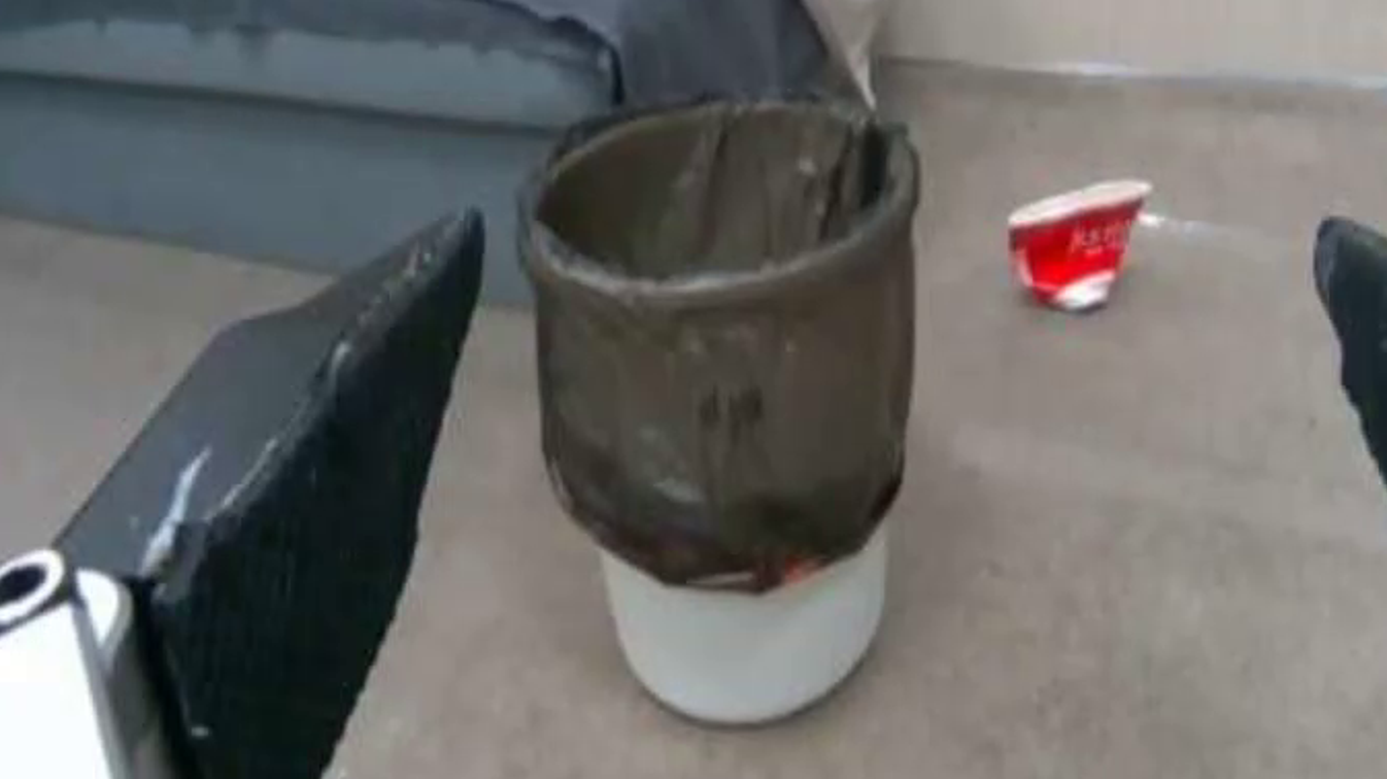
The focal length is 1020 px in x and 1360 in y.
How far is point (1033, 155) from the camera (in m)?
1.313
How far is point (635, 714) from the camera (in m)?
0.651
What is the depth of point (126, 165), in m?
1.292
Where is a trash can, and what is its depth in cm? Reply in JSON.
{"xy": [730, 400], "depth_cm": 54.5}
